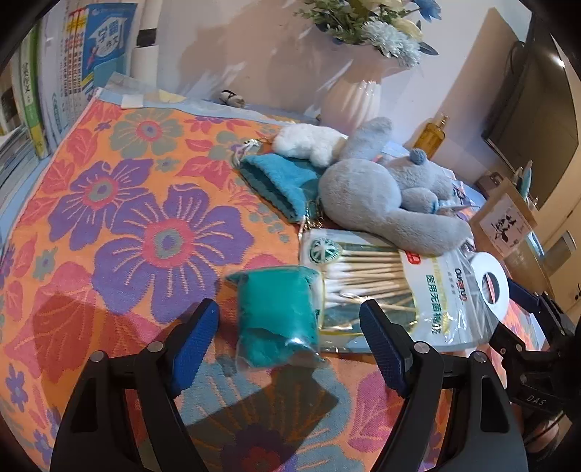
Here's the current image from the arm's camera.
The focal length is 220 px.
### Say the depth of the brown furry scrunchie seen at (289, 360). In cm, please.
I can't answer that: there isn't a brown furry scrunchie in the photo.

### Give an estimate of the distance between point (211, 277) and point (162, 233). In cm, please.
Straight line: 5.0 cm.

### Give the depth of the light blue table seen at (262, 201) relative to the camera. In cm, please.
No light blue table in view, so I can't say.

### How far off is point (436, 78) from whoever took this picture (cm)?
Its depth is about 31.1 cm.

